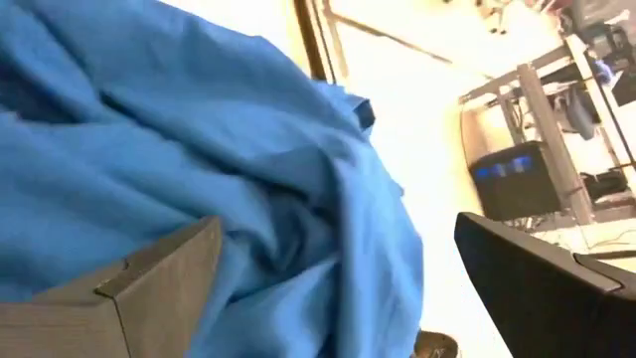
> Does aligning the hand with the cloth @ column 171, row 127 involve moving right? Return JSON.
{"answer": false}
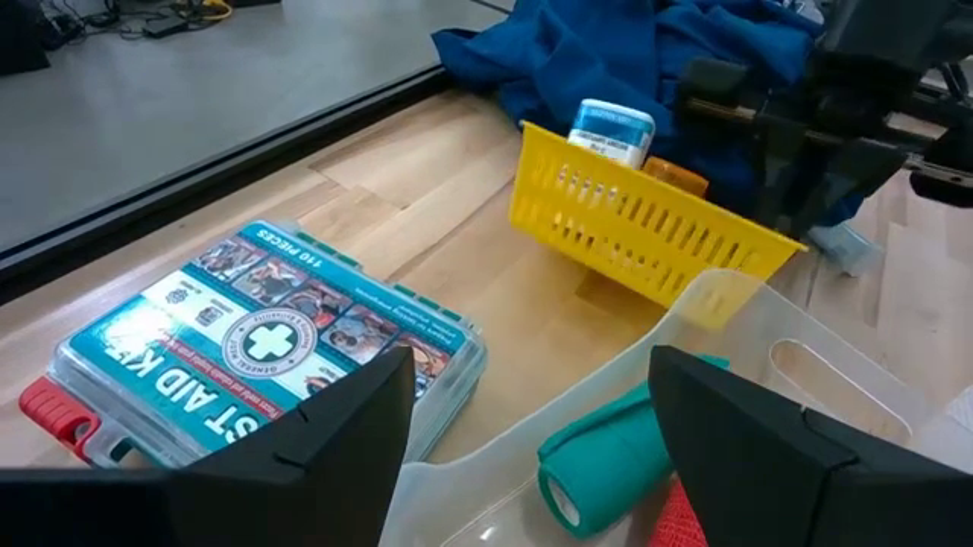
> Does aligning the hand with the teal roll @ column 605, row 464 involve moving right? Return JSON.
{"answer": true}
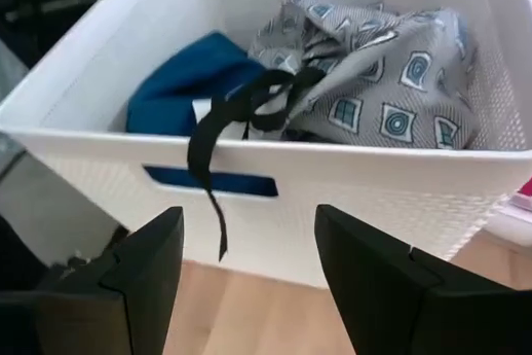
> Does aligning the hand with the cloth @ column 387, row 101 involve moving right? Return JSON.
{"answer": true}
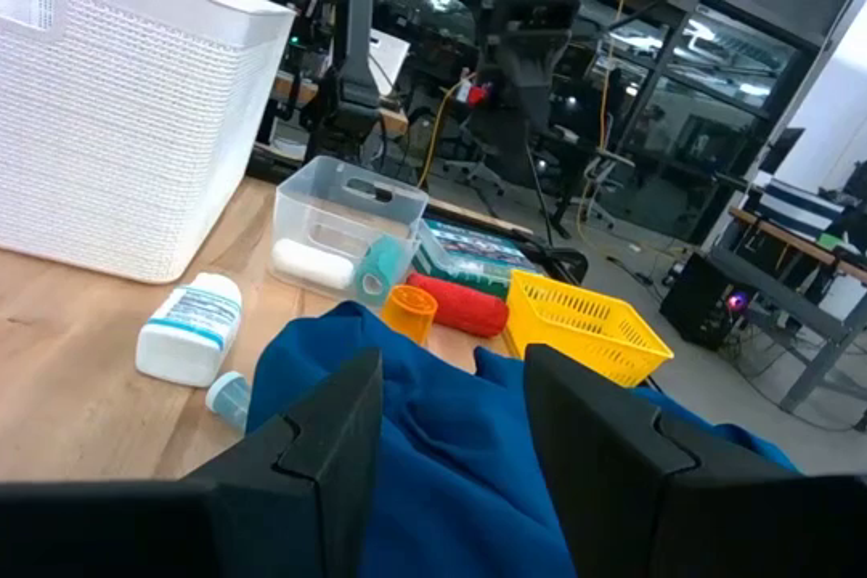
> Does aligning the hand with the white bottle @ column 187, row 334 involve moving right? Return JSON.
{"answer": false}
